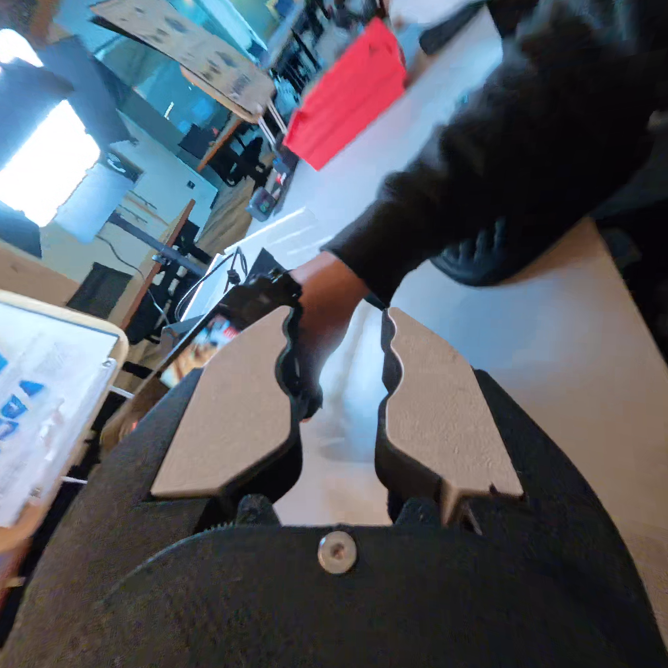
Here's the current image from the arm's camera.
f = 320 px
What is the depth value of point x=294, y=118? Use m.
Looks like 0.842 m.

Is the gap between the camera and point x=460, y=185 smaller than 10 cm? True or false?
false

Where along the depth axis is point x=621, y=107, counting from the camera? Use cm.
Its depth is about 20.1 cm.

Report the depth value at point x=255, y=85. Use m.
1.056 m, roughly.

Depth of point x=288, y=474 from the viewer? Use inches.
2.9 in.

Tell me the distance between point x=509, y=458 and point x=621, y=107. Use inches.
My estimate is 10.3 in.

